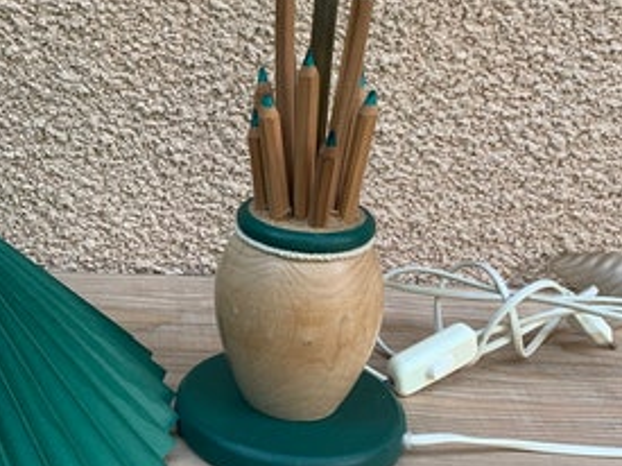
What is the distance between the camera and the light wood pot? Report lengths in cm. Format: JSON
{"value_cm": 79.9}
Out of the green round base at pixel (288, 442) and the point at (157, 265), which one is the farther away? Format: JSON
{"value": "point at (157, 265)"}
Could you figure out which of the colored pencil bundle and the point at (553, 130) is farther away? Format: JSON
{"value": "point at (553, 130)"}
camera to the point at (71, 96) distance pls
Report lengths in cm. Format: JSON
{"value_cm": 101.9}
